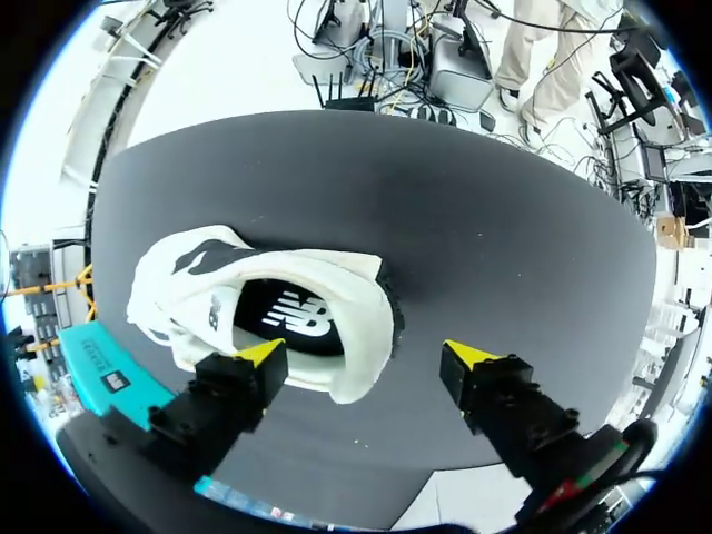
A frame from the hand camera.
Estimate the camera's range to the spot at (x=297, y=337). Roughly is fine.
17 centimeters or so.
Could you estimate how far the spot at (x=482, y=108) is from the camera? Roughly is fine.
Roughly 85 centimeters.
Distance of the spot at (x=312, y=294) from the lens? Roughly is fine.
The camera is 17 centimeters from the spot at (x=312, y=294).
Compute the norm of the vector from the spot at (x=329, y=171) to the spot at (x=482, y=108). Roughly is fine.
Close to 112 centimeters.
